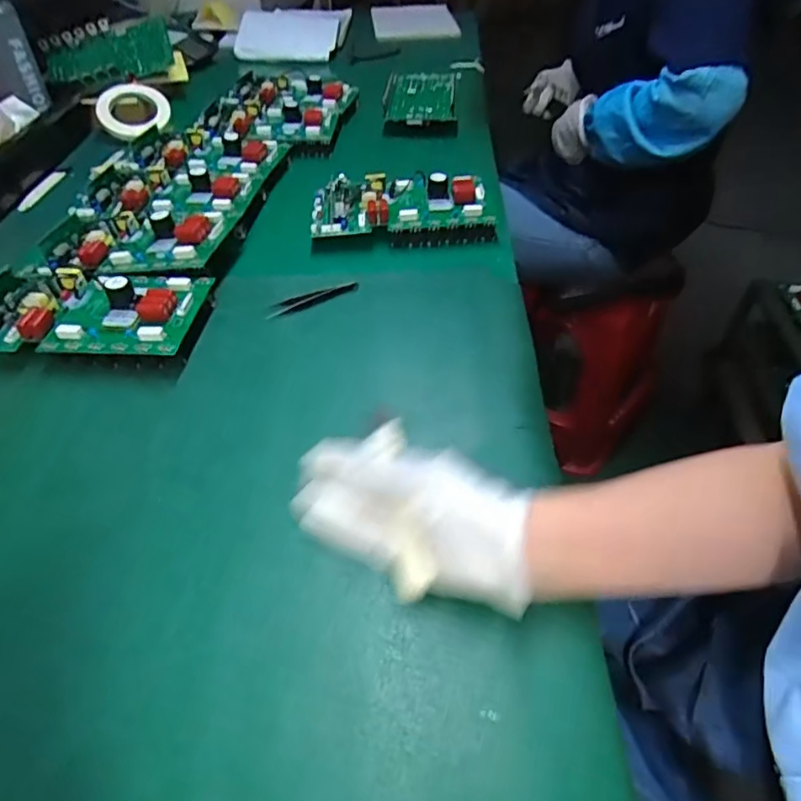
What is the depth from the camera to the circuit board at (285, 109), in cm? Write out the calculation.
Edges: (195, 123), (357, 89)
Physical size across the view ~ 28.6 cm
Size in pixels = sqrt((357 - 195)**2 + (123 - 89)**2) = 166 px
Focal length ~ 560 px
Distance = focal length * physical size / size in pixels = 560 * 28.6 / 166 = 96.5 cm
